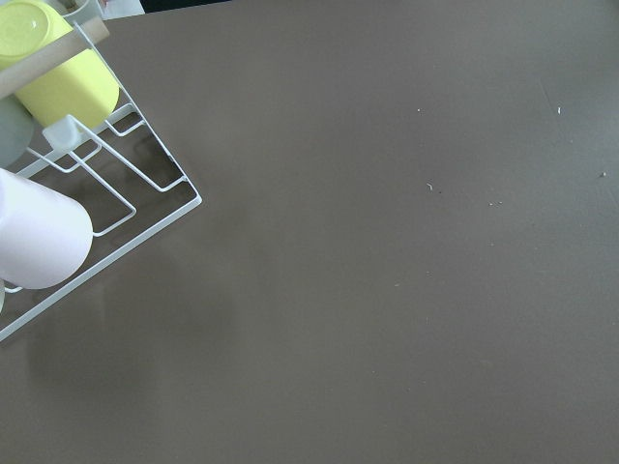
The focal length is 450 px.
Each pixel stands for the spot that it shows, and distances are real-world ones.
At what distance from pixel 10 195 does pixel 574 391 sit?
0.459 metres

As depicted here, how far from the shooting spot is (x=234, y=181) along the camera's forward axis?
17.68 inches

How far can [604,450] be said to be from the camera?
37.6 centimetres

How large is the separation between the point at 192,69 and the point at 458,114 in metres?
0.288

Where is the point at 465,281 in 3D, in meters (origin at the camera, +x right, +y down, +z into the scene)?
(0.145, 0.044, 0.419)

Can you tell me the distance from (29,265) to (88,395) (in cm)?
14.6

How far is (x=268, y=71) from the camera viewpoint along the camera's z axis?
19.15 inches

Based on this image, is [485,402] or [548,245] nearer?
[485,402]

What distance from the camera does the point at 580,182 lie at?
44.8cm

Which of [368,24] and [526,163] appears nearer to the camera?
[526,163]

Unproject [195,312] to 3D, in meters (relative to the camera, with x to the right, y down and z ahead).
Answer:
(-0.104, 0.071, 0.411)

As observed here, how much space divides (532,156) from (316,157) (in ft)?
0.718

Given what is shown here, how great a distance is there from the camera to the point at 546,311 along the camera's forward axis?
41.0cm

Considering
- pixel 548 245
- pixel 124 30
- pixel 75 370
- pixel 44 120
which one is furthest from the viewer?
pixel 124 30

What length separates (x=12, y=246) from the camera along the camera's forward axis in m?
0.286

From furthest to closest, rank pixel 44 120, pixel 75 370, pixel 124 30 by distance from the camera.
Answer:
pixel 124 30
pixel 75 370
pixel 44 120

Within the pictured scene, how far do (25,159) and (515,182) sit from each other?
49.2 cm

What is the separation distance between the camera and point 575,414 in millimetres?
384

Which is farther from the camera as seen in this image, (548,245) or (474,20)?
(474,20)

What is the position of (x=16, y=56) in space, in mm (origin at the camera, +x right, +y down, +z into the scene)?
(-201, -122, 307)

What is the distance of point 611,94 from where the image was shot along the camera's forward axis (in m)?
0.478

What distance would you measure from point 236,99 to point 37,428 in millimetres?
359

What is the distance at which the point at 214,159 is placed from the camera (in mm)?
456
